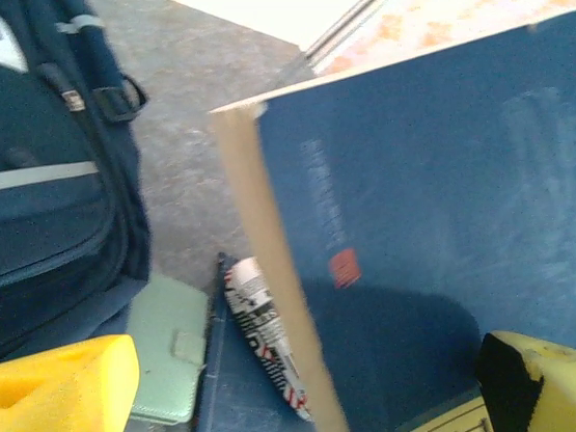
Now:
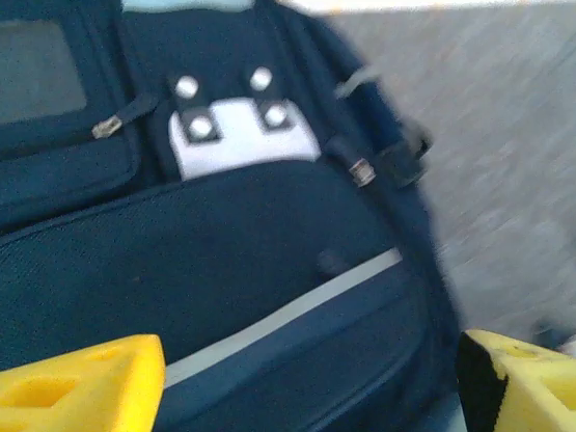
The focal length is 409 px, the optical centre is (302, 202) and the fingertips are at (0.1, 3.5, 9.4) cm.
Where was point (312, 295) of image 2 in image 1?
out of view
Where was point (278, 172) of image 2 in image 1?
out of view
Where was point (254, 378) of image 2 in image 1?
out of view
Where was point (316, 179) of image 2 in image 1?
[19, 88]
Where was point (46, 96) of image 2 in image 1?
out of view
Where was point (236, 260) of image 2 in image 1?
out of view
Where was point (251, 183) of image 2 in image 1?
out of view
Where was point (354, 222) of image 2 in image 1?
[55, 131]
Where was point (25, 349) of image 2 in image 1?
out of view
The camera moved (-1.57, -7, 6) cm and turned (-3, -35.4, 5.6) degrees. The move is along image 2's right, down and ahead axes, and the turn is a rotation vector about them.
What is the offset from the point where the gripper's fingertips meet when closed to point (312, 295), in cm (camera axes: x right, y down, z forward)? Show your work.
Same point in image 1: out of view, so can't triangulate
Estimated depth ≈ 23.2 cm
Right of the camera = (x − centre x) × depth ÷ focal length = (312 − 302) × 23.2 ÷ 409 = 0.6 cm
Down from the camera = (y − centre y) × depth ÷ focal length = (295 − 202) × 23.2 ÷ 409 = 5.3 cm
From the fingertips = (right, down, depth) − fingertips = (0.6, 5.3, 23.2) − (0.1, 3.5, 9.4) = (0.5, 1.8, 13.8) cm
If I closed now, would that point be between the fingertips? no
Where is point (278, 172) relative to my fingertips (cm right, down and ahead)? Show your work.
Same point in image 1: out of view, so can't triangulate
Estimated depth ≈ 26.7 cm
Right of the camera = (x − centre x) × depth ÷ focal length = (278 − 302) × 26.7 ÷ 409 = -1.6 cm
Down from the camera = (y − centre y) × depth ÷ focal length = (172 − 202) × 26.7 ÷ 409 = -2.0 cm
From the fingertips = (right, down, depth) − fingertips = (-1.6, -2.0, 26.7) − (0.1, 3.5, 9.4) = (-1.7, -5.5, 17.3) cm
If I closed now, would that point be between the fingertips? no
